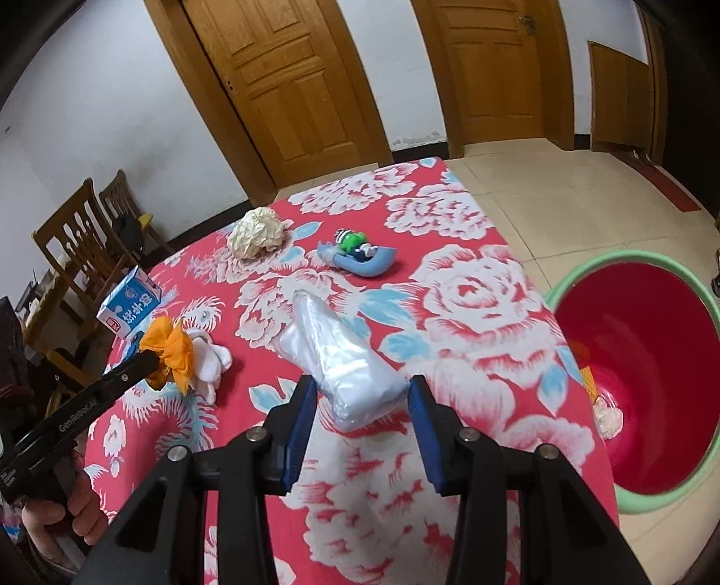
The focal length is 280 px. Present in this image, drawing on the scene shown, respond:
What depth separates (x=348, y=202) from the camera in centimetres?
31.9

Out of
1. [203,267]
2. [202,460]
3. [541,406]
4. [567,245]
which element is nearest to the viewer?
[202,460]

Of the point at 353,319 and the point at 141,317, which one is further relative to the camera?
the point at 141,317

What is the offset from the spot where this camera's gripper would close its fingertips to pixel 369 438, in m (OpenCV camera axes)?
(0.004, 0.036, 0.018)

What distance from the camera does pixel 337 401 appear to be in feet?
0.350

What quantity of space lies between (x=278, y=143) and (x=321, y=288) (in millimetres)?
1874

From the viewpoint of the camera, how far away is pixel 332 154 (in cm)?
166.8

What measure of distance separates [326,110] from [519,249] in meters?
1.421

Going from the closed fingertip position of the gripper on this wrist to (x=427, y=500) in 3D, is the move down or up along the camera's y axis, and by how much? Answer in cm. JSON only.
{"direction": "down", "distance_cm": 6.0}

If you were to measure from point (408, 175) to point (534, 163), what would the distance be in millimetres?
1507

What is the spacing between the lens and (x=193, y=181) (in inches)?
59.37

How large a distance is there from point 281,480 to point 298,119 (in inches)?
77.34

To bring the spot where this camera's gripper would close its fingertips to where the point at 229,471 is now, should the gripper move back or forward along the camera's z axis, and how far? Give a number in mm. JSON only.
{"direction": "back", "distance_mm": 72}

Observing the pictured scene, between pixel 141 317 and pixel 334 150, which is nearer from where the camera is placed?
pixel 141 317

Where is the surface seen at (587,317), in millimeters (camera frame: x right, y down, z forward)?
(267, 5, 245)

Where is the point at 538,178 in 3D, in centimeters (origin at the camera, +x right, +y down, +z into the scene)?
(95.4, -72.0, 113.1)

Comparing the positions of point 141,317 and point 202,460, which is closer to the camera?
point 202,460

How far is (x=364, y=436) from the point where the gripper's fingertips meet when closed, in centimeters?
4.0

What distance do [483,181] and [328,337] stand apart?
1.474 m

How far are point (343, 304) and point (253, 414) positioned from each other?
0.109 m

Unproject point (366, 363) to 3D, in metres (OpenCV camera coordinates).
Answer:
(0.003, 0.021, 0.113)

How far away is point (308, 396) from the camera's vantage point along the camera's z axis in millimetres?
103

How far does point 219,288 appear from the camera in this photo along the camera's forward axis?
11.73 inches

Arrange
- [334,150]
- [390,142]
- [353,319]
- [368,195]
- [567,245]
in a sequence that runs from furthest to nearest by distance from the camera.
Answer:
[334,150]
[390,142]
[567,245]
[368,195]
[353,319]

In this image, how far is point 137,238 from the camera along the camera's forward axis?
1.382 metres

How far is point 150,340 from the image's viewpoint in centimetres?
17.7

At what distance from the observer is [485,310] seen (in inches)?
6.82
